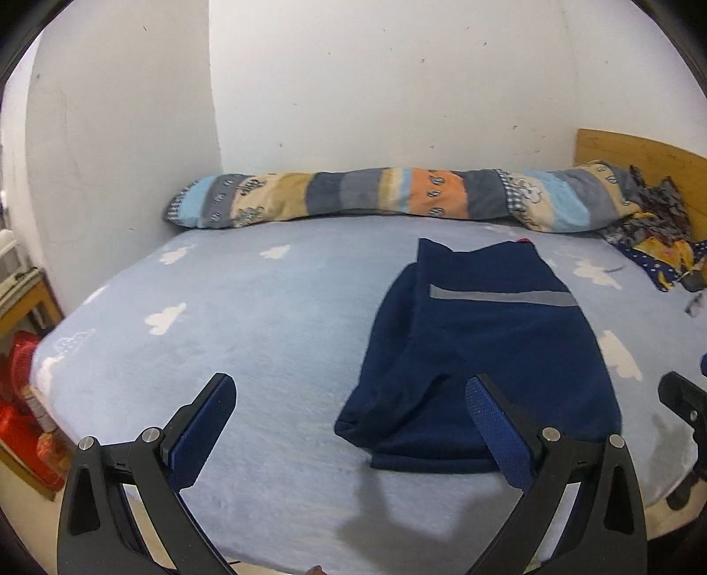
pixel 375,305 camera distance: 39.6 cm
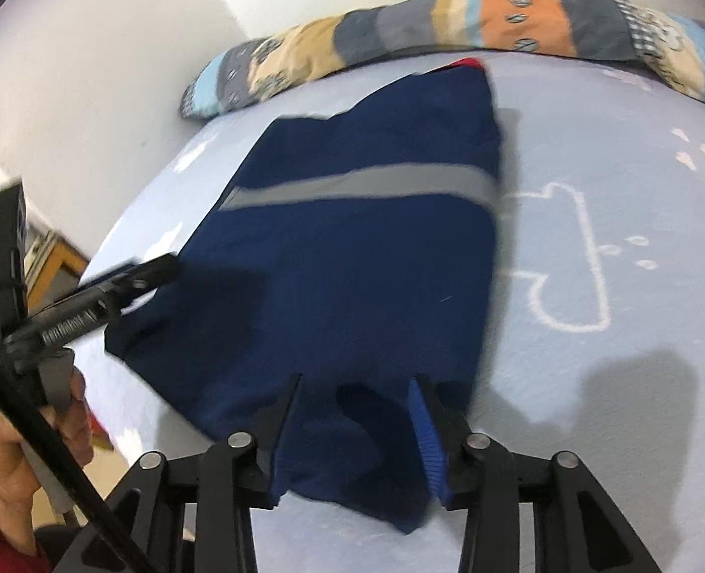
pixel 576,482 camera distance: 5.0 cm
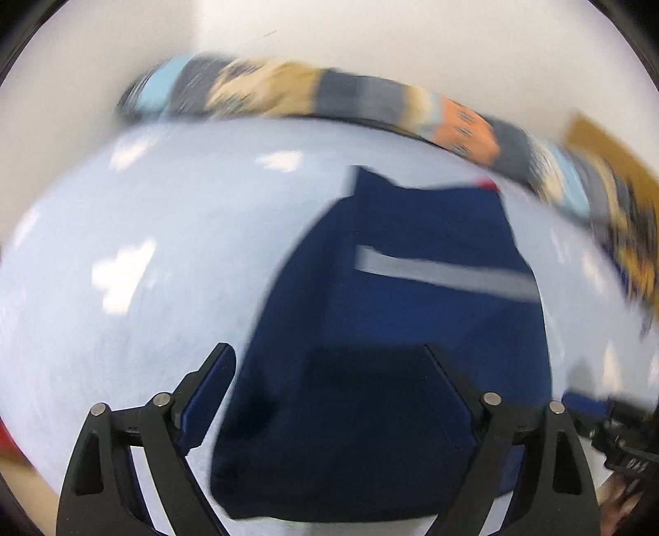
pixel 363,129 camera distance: 55.5 cm
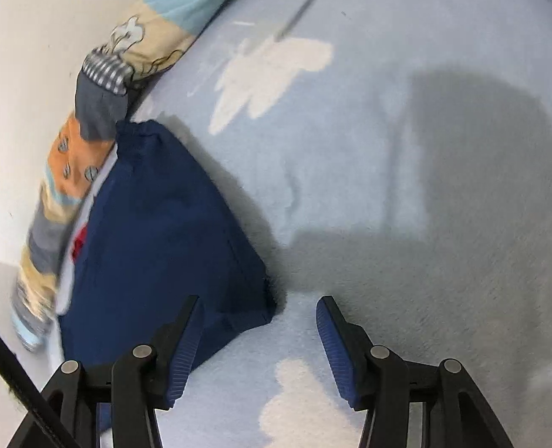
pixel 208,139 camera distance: 23.1 cm
